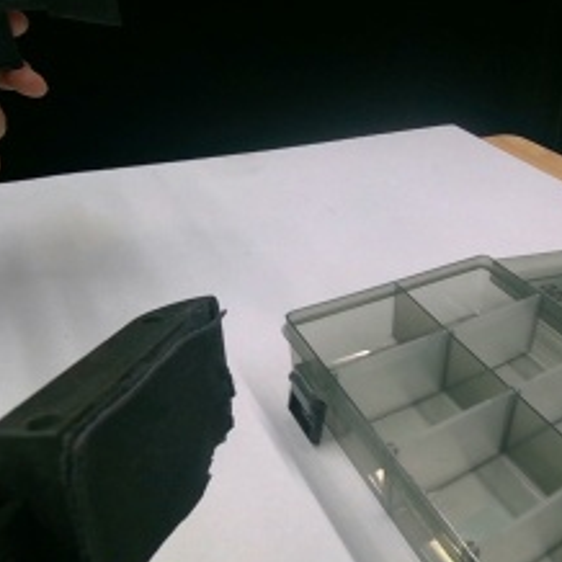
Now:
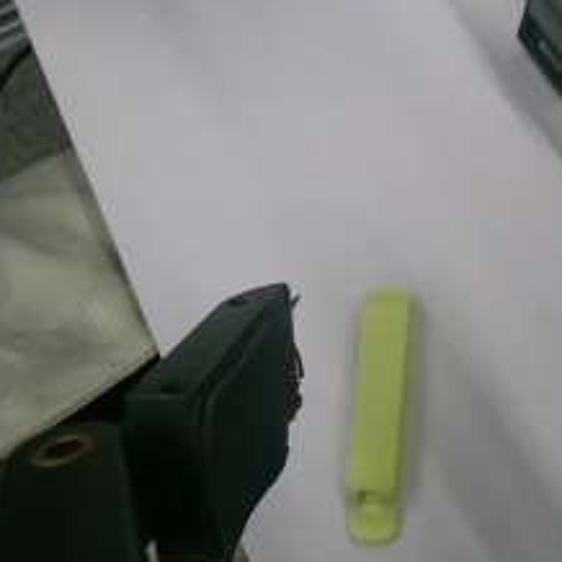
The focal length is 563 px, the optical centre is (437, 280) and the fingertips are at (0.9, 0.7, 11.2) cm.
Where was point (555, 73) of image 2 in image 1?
[308, 428]
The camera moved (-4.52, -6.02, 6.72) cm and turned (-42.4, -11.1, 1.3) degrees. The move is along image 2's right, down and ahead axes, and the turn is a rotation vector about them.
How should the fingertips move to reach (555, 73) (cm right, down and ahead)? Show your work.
Same point in image 1: (308, 428)
Lens distortion: small
Without the rotation = (308, 428) rotated by (42.4, 11.1, -1.3) degrees = (416, -13)
Parallax in x = 416 − 555 = -139 px
Pixels from centre = 416 − 437 = -21 px
Depth = (focal length × move right − pixels from centre × move ahead) / parallax = (563 × (-4.52) − (-21) × 6.72) / (-139) = (-2544.76 − (-141.12)) / (-139) = -2403.64 / (-139) = 17.3 cm
Right of the camera = (x − centre x) × depth / focal length = (555 − 437) × 17.3 / 563 = 3.6 cm
Down from the camera = (y − centre y) × depth / focal length = (73 − 280) × 17.3 / 563 = -6.4 cm
From the fingertips = (right, down, depth) − fingertips = (3.6, -6.4, 17.3) − (0.9, 0.7, 11.2) = (2.7, -7.1, 6.1) cm
Is that point where the fingertips would close? no
